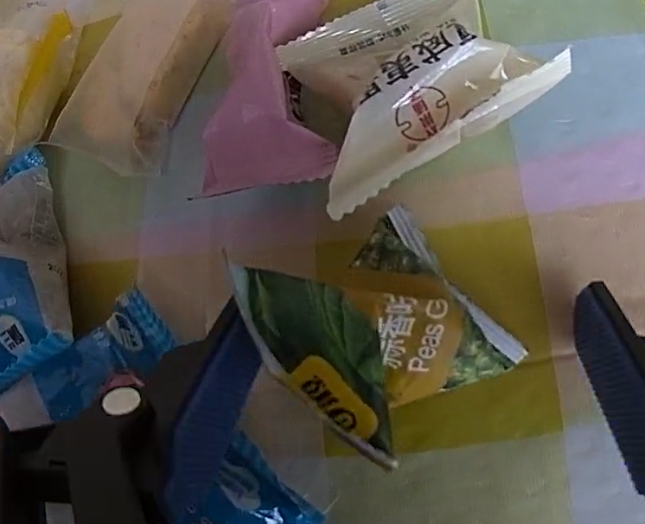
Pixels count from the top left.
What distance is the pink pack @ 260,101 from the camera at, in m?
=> 0.126 m
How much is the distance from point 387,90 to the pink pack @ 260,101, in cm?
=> 3.4 cm
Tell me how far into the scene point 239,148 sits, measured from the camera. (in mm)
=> 128 mm
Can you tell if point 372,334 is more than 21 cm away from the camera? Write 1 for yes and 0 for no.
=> 0
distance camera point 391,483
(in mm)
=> 117 mm
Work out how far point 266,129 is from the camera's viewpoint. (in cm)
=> 12.5 cm
